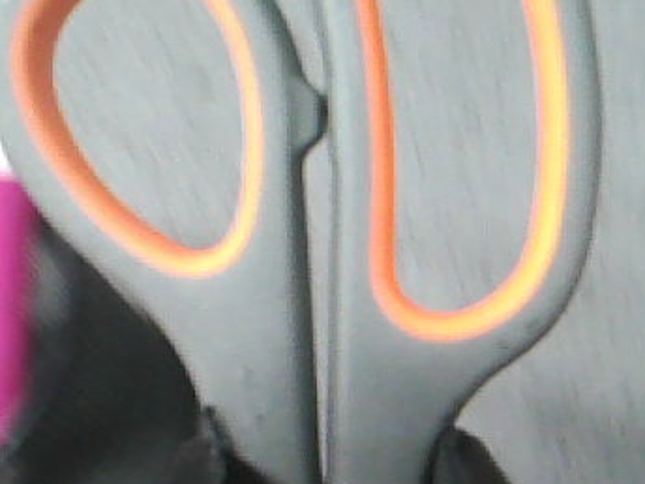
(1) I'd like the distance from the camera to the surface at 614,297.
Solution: 0.277 metres.
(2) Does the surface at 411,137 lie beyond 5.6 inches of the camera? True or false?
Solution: True.
